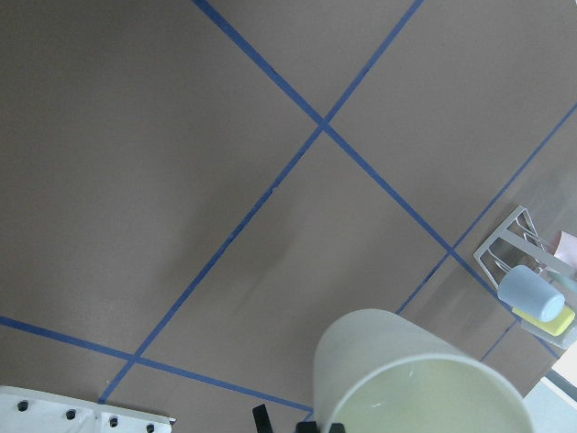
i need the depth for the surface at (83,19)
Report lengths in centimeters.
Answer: 38.0 centimeters.
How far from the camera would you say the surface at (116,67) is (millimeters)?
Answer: 408 millimeters.
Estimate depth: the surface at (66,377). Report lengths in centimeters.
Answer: 53.1 centimeters.
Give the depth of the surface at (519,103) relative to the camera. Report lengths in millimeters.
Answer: 686 millimeters.
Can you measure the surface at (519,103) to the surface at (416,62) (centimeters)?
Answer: 23.9 centimeters.
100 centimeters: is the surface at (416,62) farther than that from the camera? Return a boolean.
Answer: False
